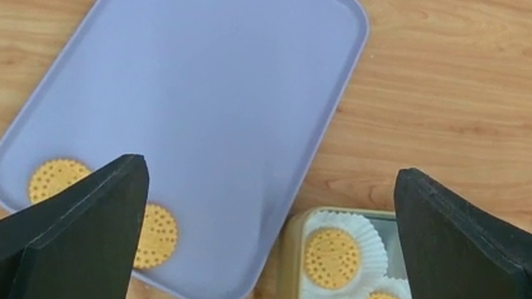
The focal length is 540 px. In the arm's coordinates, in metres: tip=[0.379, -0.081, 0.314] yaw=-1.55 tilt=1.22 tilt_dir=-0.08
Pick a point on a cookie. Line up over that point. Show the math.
Cookie: at (160, 234)
Going straight down, the gripper lands at: (174, 249)
Gap right in the image: about -0.012 m
Gap up in the image: about 0.009 m
Image right, in the arm's axes = (cos(yaw), sin(yaw)) = (cos(-1.55), sin(-1.55)) = (0.021, -1.000)
Image up, in the arm's axes = (-sin(yaw), cos(yaw)) = (1.000, 0.021)
Move = gap right * image right + gap up * image up = -0.012 * (0.021, -1.000) + 0.009 * (1.000, 0.021) = (0.009, 0.012) m
Target = tip + move = (0.379, -0.081) + (0.009, 0.012) = (0.388, -0.069) m
Length of the move = sqrt(0.009^2 + 0.012^2) = 0.015 m
Lined up before the move (within 0.02 m)? 0.015 < 0.02, so yes
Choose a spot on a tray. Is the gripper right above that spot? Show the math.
Tray: at (197, 78)
Going straight down, the gripper lands at: (174, 249)
Gap right in the image: about 0.008 m
Gap up in the image: about 0.141 m
Image right, in the arm's axes = (cos(yaw), sin(yaw)) = (cos(-1.55), sin(-1.55)) = (0.021, -1.000)
Image up, in the arm's axes = (-sin(yaw), cos(yaw)) = (1.000, 0.021)
Move = gap right * image right + gap up * image up = 0.008 * (0.021, -1.000) + 0.141 * (1.000, 0.021) = (0.141, -0.005) m
Target = tip + move = (0.379, -0.081) + (0.141, -0.005) = (0.520, -0.086) m
Length of the move = sqrt(0.141^2 + (-0.005)^2) = 0.141 m
Lined up (within 0.02 m)? 0.141 >= 0.02, so no
